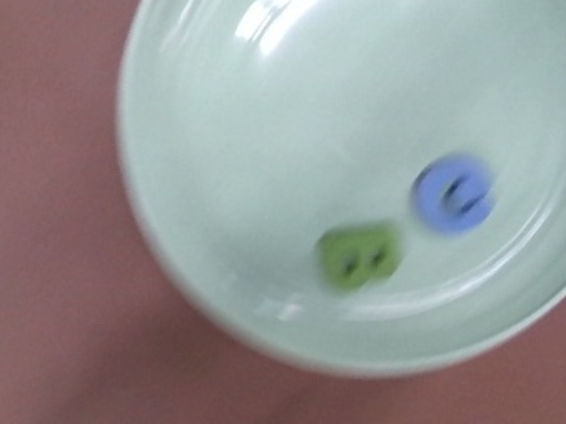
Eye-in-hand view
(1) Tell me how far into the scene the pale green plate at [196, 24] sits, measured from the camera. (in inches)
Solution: 9.6 inches
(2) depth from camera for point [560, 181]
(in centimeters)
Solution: 26.2 centimeters
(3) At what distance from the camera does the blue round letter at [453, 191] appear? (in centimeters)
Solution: 25.9 centimeters
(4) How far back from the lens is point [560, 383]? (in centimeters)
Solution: 29.1 centimeters
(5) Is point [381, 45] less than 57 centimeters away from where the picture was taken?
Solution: yep
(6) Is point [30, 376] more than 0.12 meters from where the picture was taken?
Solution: yep
